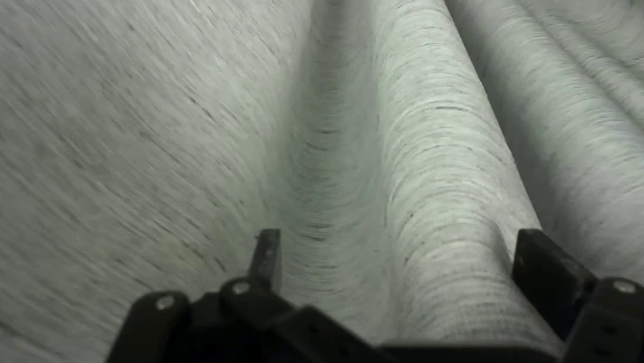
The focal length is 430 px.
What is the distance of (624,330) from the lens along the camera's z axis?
0.303 ft

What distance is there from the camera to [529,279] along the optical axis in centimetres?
14.9

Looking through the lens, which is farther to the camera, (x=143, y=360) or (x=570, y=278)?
(x=570, y=278)

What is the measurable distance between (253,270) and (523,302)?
0.094 metres

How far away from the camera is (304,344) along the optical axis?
87 mm

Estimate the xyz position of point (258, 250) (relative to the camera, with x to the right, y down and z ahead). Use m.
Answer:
(-0.020, 0.022, 0.137)

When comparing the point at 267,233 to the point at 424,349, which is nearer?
the point at 424,349

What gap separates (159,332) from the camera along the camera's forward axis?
0.096m

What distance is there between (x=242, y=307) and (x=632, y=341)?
0.277ft

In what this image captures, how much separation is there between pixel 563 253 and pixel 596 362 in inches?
2.35

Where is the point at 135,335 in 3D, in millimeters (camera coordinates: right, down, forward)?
(-41, 34, 95)

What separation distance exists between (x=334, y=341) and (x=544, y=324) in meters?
0.090

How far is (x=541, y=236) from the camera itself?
14.8 cm

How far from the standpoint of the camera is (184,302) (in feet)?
0.355

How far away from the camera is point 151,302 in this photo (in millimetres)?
105

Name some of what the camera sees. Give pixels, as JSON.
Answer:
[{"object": "curtain", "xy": [109, 122]}]

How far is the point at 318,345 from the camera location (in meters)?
0.086
